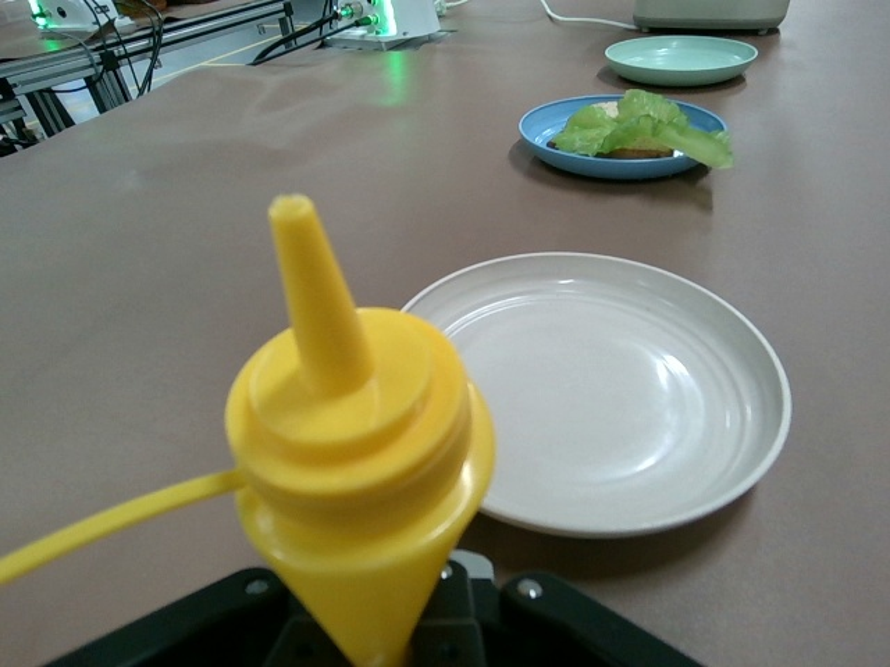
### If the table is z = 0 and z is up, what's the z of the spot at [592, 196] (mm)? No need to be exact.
0 millimetres

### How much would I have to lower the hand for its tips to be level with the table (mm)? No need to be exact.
60 millimetres

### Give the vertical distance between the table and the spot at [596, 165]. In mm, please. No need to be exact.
20 millimetres

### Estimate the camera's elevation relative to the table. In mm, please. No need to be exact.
210 millimetres

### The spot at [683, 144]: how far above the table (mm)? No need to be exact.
36 millimetres

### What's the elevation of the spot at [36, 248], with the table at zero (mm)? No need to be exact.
0 millimetres

